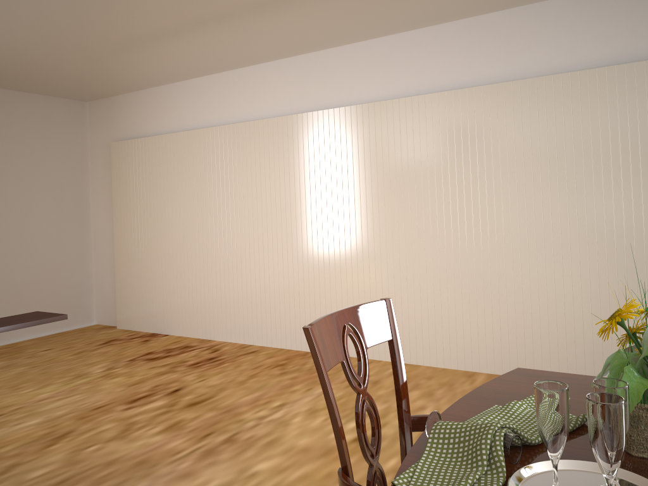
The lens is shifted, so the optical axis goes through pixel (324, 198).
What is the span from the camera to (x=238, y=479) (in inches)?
95.6

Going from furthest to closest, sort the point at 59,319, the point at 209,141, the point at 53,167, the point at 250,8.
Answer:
the point at 53,167 → the point at 209,141 → the point at 250,8 → the point at 59,319

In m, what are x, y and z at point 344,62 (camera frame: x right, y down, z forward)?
(0.16, -1.08, 4.45)

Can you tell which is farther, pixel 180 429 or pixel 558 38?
pixel 558 38

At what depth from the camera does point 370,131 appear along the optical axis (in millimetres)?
4248

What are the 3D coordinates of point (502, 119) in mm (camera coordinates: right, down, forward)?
(1186, -526, 3724)

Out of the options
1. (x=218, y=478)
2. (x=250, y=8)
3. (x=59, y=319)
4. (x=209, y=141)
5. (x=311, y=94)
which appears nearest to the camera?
(x=59, y=319)

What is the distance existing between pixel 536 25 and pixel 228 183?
110 inches

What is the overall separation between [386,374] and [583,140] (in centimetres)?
200

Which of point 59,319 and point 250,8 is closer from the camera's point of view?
point 59,319

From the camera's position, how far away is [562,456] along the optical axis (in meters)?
0.85

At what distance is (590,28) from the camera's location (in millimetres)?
3500

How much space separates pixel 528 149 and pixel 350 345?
1974mm

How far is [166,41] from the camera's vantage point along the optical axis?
4160 mm

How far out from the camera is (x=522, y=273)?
12.0 feet

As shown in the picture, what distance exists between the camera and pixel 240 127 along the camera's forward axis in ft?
16.2

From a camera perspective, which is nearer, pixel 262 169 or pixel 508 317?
pixel 508 317

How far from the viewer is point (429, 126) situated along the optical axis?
3.99 m

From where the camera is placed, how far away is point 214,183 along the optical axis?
510cm

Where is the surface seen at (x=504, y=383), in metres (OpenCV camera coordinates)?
(0.39, 0.40, 1.20)

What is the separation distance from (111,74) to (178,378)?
2779 mm

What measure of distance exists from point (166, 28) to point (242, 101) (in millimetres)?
1239

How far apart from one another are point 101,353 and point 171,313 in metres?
0.78
